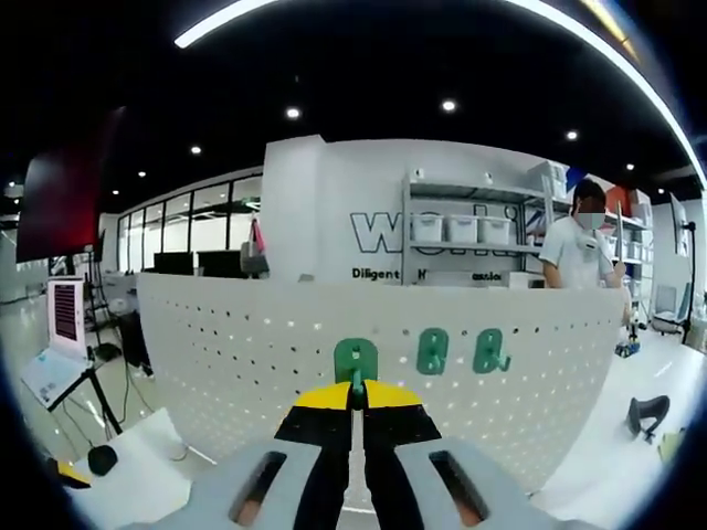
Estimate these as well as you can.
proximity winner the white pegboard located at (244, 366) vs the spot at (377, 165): the white pegboard located at (244, 366)
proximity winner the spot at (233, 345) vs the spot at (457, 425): the spot at (457, 425)
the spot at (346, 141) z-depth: 2.56m
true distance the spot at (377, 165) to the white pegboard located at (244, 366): 2.70m
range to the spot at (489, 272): 2.37m
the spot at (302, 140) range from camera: 2.42m
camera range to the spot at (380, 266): 2.60m
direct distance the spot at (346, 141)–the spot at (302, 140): 0.54m
